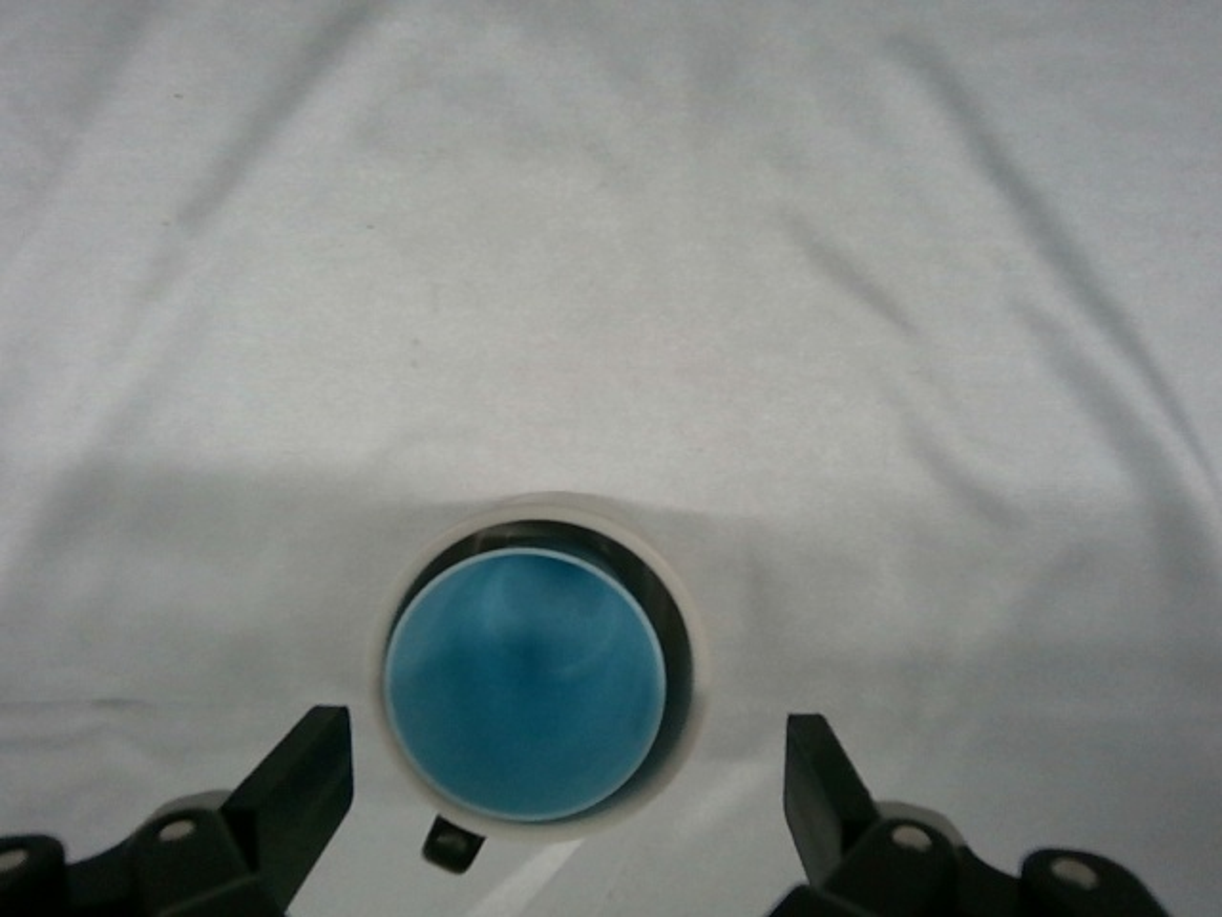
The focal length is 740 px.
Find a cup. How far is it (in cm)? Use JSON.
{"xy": [527, 753], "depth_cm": 20.8}
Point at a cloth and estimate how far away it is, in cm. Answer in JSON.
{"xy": [837, 285], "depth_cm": 27.8}
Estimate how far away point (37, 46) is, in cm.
27.4
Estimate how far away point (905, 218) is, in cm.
27.7
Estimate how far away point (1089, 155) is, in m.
0.275
